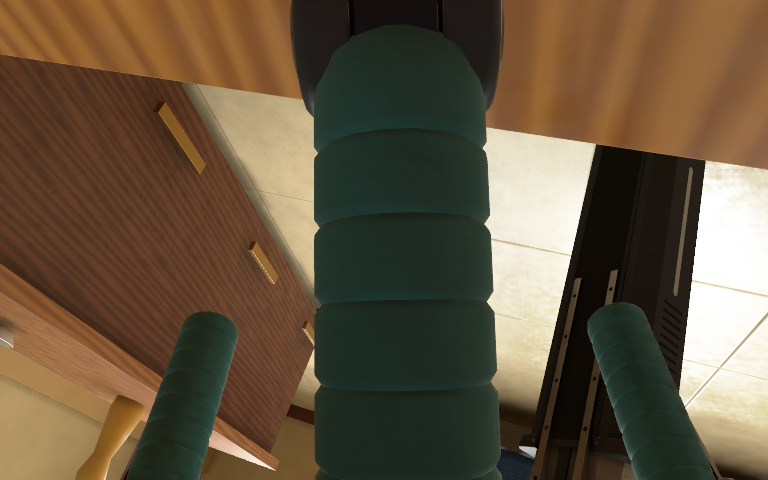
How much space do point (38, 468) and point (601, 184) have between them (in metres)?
4.251

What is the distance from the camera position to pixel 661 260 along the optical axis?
0.749m

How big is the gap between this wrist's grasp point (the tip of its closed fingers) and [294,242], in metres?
2.544

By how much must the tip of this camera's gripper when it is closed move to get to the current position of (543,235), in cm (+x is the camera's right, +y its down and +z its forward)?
(50.7, -1.3, 180.9)

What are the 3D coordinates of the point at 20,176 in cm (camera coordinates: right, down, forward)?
(-82.4, -14.4, 137.1)

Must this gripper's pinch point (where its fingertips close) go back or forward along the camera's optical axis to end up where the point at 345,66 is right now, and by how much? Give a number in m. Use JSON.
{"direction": "back", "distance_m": 0.088}

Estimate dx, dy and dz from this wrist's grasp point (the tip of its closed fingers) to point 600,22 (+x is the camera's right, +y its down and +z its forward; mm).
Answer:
(81, -84, 107)

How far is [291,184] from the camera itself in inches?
87.19

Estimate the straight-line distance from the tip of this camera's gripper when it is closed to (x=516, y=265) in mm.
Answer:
2086

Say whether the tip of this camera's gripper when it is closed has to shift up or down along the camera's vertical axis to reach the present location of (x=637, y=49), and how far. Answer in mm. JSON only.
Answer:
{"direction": "up", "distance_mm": 75}

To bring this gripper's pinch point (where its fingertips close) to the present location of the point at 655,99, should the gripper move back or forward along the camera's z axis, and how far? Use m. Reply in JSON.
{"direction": "forward", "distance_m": 0.130}

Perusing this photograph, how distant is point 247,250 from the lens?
237.8 cm

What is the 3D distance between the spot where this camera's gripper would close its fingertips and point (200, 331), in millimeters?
55

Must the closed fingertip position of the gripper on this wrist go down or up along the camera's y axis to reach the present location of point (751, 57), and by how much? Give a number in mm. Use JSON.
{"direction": "up", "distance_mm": 68}

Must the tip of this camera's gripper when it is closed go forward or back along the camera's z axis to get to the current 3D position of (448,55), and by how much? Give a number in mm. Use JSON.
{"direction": "back", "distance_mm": 88}

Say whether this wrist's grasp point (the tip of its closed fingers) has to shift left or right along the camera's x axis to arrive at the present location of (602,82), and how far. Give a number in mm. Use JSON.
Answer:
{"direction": "right", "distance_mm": 90}

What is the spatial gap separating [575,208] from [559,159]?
8.63 inches

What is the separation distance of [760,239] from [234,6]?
66.85 inches

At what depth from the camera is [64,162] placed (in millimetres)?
1477

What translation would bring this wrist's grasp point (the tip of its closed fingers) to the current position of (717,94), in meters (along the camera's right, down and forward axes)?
(0.132, -0.058, 0.117)
